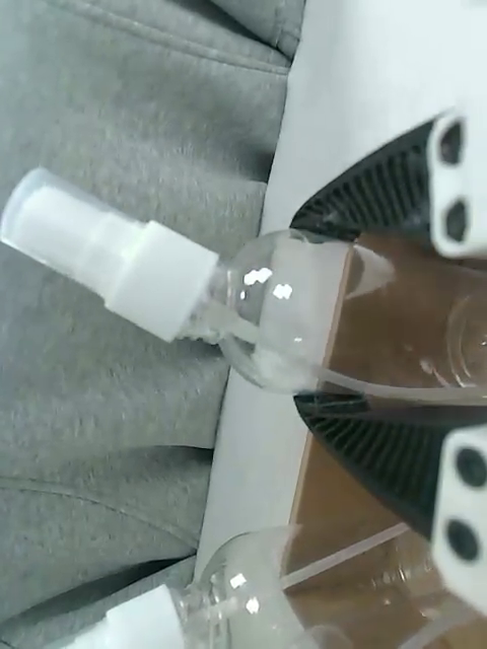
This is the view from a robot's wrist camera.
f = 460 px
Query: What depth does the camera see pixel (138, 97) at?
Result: Approximately 9.8 inches.
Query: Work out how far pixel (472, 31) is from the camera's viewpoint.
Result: Approximately 7.6 inches.
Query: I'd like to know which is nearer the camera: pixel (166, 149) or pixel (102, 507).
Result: Pixel (166, 149).
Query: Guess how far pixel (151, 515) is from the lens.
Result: Approximately 13.6 inches.
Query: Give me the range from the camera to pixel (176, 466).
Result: Approximately 13.8 inches.
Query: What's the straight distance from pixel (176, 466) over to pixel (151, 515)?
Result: Approximately 1.5 inches.
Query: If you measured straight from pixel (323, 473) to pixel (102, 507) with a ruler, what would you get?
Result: Approximately 7.9 inches.
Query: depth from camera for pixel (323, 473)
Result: Approximately 7.1 inches.
